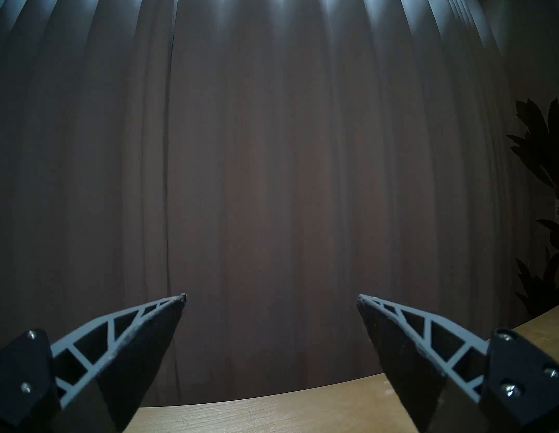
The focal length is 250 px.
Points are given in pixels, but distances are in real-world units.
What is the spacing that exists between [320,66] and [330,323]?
0.984m

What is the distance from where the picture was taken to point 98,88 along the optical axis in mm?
778

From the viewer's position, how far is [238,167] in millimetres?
871

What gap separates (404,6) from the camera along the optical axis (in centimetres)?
110.9

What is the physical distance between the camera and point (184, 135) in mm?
841

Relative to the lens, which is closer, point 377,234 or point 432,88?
point 377,234

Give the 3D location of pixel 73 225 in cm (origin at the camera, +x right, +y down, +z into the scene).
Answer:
(-66.4, 2.2, 73.1)

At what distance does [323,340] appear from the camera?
88.7cm

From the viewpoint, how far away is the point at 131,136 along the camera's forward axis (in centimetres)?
78.8

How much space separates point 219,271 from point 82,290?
0.452 m

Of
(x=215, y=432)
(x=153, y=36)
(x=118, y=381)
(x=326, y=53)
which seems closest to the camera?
(x=118, y=381)

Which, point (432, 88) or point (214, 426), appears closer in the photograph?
point (214, 426)

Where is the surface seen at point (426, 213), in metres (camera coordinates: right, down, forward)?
(0.603, -0.015, 1.007)

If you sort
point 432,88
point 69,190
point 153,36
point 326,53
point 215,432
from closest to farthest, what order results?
point 215,432 → point 69,190 → point 153,36 → point 326,53 → point 432,88

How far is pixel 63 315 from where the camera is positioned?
27.47 inches

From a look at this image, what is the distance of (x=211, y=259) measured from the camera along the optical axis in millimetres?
828

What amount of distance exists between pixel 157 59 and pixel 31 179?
23.60 inches

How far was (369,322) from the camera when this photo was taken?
0.319 feet

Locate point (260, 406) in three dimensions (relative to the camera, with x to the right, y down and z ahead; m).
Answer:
(-0.024, 0.244, 0.293)

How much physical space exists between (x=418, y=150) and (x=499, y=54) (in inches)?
43.50

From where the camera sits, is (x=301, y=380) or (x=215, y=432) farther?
(x=301, y=380)

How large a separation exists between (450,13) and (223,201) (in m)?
1.612

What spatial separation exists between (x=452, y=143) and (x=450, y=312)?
0.746 m
